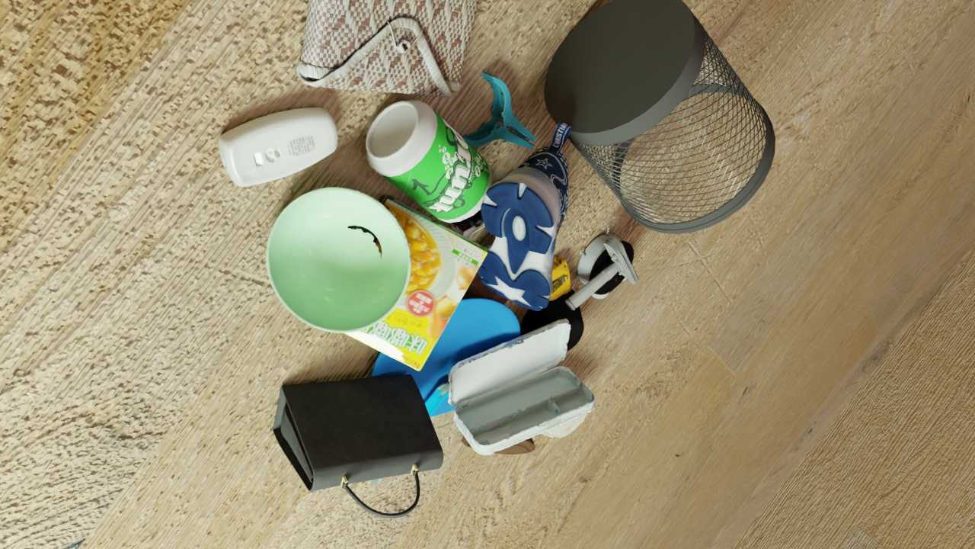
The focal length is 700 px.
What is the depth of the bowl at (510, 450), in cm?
112.7
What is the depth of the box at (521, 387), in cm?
99.2
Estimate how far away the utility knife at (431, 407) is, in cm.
101.9
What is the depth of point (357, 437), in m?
0.803
